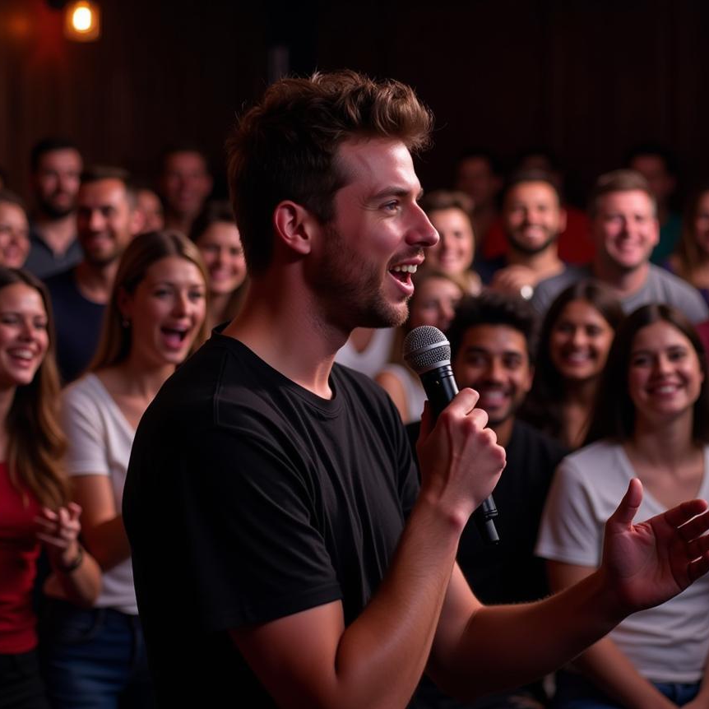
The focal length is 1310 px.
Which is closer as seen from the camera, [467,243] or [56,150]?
[467,243]

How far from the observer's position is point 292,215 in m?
1.60

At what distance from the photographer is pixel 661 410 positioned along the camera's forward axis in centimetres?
307

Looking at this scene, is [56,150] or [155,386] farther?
[56,150]

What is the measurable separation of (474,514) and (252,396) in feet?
1.18

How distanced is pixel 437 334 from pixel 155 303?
5.21 feet

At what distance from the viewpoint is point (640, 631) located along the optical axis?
2.94 metres

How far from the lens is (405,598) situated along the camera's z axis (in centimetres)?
146

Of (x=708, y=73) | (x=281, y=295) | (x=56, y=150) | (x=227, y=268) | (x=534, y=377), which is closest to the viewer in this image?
(x=281, y=295)

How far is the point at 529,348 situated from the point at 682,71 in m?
5.21

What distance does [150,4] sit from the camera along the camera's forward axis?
8232mm

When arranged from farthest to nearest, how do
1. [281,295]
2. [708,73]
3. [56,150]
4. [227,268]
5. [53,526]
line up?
[708,73], [56,150], [227,268], [53,526], [281,295]

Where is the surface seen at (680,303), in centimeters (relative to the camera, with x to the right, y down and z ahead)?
(111, -17, 445)

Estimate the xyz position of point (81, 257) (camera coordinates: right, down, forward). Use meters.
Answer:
(-1.16, -0.41, 5.60)

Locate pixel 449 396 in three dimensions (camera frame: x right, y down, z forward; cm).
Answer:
(12, 5, 169)

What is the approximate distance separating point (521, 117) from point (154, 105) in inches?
92.6

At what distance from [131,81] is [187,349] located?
529 cm

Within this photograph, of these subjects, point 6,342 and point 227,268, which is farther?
point 227,268

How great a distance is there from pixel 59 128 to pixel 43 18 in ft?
2.14

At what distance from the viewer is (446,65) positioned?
8589 mm

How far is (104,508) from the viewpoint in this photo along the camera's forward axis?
306cm

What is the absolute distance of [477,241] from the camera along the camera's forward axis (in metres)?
6.30

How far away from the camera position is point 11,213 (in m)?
4.62
